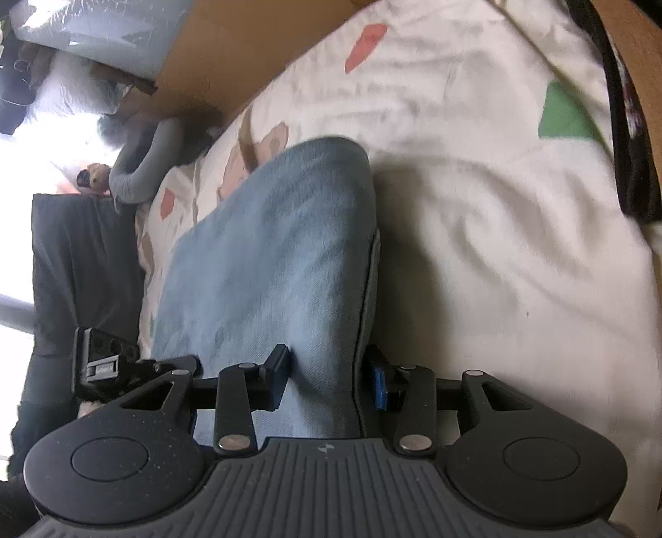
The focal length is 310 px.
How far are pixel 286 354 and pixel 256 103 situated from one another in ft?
1.605

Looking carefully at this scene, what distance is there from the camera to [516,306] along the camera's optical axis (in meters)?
0.109

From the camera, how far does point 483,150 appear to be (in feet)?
0.445

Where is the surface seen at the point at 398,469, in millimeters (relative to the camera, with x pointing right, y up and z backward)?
(13, -36, -50)

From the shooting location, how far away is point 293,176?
170 mm

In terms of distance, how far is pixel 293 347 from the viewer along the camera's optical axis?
5.27 inches

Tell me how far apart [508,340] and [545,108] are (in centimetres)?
11.3

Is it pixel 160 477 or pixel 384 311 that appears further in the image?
pixel 384 311

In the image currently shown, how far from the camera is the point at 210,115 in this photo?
694mm

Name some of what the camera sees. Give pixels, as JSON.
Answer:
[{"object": "jeans", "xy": [269, 269]}]

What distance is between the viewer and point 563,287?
0.305ft

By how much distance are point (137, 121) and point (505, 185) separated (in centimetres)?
96.8

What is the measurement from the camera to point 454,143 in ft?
0.497

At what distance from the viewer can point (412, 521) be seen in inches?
1.44

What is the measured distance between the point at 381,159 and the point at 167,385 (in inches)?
7.17

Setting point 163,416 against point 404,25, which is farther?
point 404,25

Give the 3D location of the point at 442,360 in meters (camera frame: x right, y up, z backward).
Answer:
(0.051, -0.036, -0.131)

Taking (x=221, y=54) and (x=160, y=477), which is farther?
(x=221, y=54)
